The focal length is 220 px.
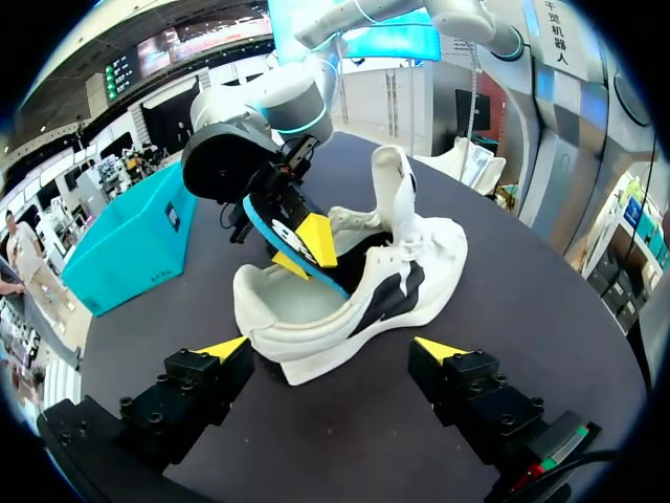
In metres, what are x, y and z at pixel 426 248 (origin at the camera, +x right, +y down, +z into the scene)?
(0.092, -0.008, 0.204)

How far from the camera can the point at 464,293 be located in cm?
24.9

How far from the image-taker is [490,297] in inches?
9.32

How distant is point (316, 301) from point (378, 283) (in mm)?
54

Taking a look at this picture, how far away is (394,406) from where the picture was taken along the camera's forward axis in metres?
0.170

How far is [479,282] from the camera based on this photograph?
25.7 centimetres

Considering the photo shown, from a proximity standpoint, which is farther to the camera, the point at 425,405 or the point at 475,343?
the point at 475,343

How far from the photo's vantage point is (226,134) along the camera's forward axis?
0.470 feet

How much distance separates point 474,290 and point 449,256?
8.0 centimetres

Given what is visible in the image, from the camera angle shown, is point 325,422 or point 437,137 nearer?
point 325,422

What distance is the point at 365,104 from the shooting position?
347.9 centimetres

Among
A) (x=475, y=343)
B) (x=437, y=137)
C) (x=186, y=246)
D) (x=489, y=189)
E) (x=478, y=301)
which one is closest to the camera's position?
(x=475, y=343)

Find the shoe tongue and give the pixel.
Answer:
[393,194]

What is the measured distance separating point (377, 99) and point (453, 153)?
9.127ft

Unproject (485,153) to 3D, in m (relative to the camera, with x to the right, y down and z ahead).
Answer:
(0.990, -0.672, 1.077)

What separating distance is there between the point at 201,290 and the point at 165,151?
7.018 metres

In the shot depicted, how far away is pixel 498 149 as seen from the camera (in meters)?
1.646

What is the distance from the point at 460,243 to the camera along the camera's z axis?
0.235m
